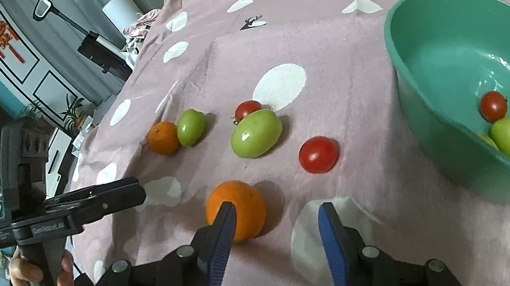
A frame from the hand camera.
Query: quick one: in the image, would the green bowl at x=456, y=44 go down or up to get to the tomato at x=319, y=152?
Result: down
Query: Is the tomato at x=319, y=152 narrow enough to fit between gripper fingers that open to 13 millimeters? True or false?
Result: false
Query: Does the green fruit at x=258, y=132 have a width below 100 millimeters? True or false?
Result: true
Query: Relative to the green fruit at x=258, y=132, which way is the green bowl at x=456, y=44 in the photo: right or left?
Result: right
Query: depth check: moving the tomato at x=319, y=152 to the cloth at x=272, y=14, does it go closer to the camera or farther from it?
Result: farther
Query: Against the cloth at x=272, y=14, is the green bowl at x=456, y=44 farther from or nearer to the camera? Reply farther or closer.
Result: closer
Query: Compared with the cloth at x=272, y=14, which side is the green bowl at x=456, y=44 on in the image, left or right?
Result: right
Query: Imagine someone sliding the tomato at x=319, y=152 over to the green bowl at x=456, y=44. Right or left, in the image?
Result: right
